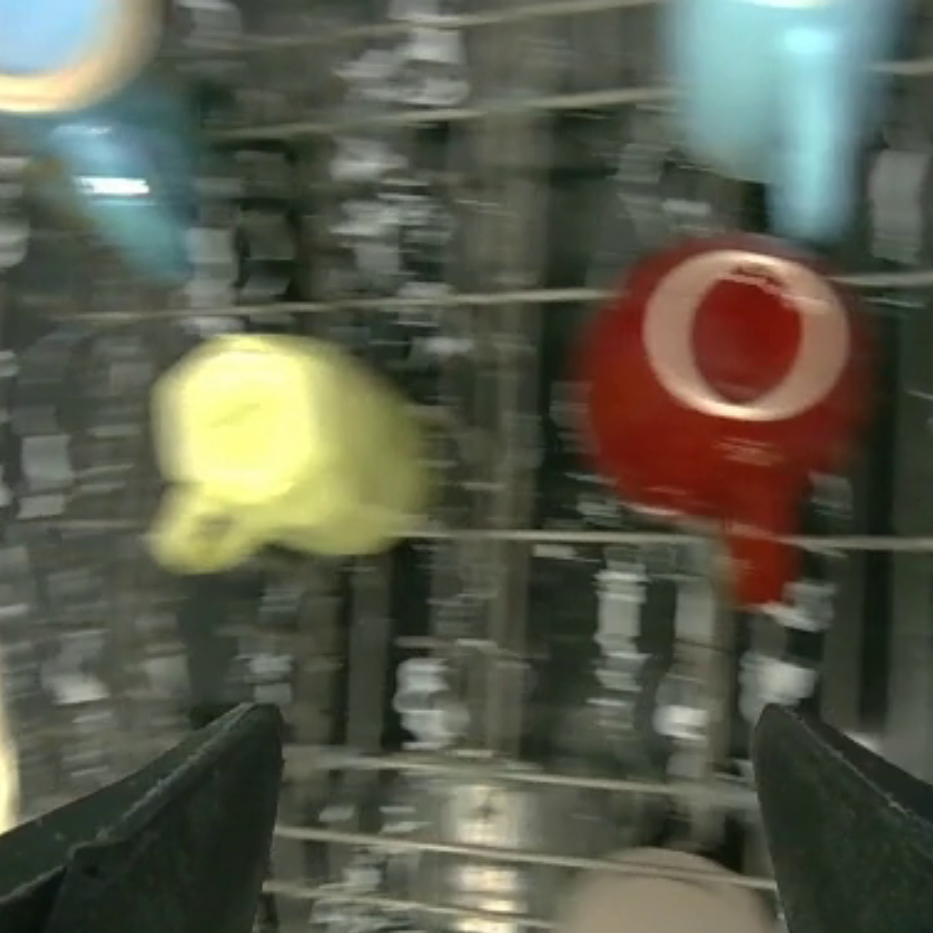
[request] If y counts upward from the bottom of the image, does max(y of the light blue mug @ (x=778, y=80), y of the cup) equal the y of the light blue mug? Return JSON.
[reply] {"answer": "yes"}
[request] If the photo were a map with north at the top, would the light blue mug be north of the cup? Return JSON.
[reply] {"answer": "yes"}
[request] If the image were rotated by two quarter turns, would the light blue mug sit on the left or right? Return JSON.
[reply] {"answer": "left"}
